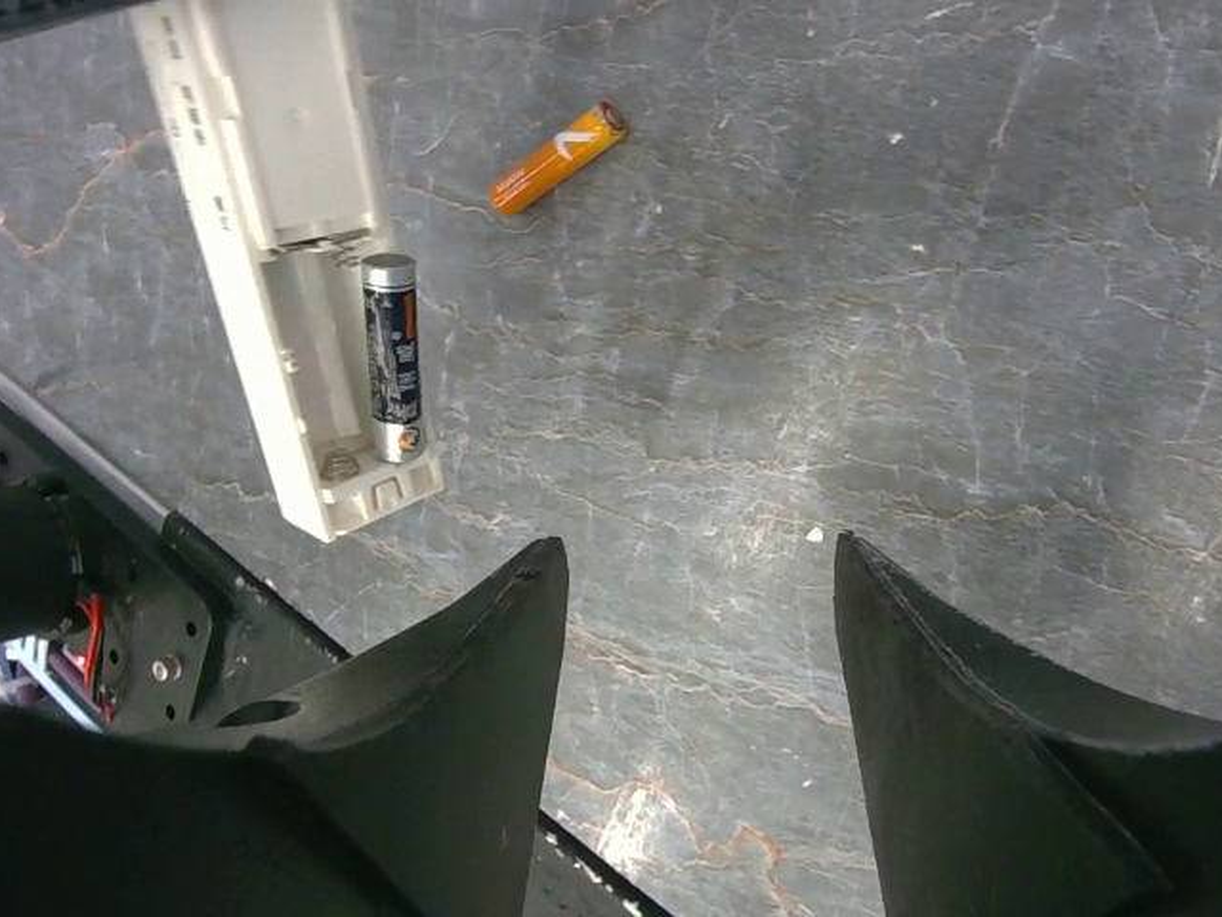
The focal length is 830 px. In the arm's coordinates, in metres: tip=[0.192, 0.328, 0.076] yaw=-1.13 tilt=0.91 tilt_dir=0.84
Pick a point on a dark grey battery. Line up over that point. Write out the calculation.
Dark grey battery: at (386, 268)
Where the gripper would land: (817, 512)
Error right in the picture ≈ -0.058 m
Error up in the picture ≈ 0.054 m
Picture right, in the arm's axes = (cos(yaw), sin(yaw)) = (cos(-1.13), sin(-1.13)) = (0.427, -0.904)
Picture up, in the arm's axes = (-sin(yaw), cos(yaw)) = (0.904, 0.427)
Move = error right · picture right + error up · picture up = -0.058 · (0.427, -0.904) + 0.054 · (0.904, 0.427) = (0.024, 0.075) m
New position = tip + move = (0.192, 0.328) + (0.024, 0.075) = (0.216, 0.403) m
Distance to move = √(0.024² + 0.075²) = 0.079 m
Lined up before the move (within 0.02 m)? 0.079 ≥ 0.02, so no
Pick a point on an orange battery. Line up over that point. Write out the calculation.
Orange battery: at (594, 132)
Where the gripper would land: (817, 512)
Error right in the picture ≈ -0.057 m
Error up in the picture ≈ 0.099 m
Picture right, in the arm's axes = (cos(yaw), sin(yaw)) = (cos(-1.13), sin(-1.13)) = (0.427, -0.904)
Picture up, in the arm's axes = (-sin(yaw), cos(yaw)) = (0.904, 0.427)
Move = error right · picture right + error up · picture up = -0.057 · (0.427, -0.904) + 0.099 · (0.904, 0.427) = (0.065, 0.094) m
New position = tip + move = (0.192, 0.328) + (0.065, 0.094) = (0.257, 0.422) m
Distance to move = √(0.065² + 0.094²) = 0.114 m
Lined up before the move (within 0.02 m)? 0.114 ≥ 0.02, so no
